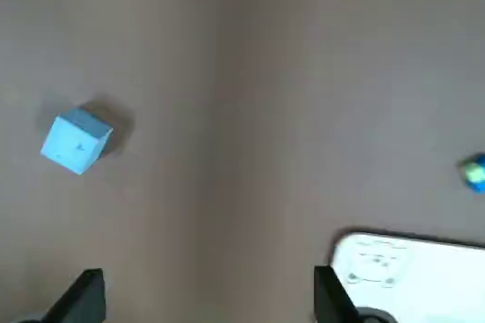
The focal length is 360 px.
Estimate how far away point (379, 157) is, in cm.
50.9
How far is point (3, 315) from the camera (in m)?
0.625
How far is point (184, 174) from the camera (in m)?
0.526
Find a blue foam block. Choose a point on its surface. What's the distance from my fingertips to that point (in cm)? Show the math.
Where the fingertips would meet: pixel (212, 269), depth ≈ 15.6 cm
Blue foam block: pixel (74, 141), depth ≈ 45.6 cm
Forward = object depth - fingertip depth = 45.6 - 15.6 = 30.0 cm
Right of the fingertips ≈ -19.3 cm
Down from the fingertips ≈ -5.8 cm
Total distance = sqrt(forward^2 + right^2 + down^2) = sqrt(30.0^2 + (-19.3)^2 + (-5.8)^2) = 36.1 cm
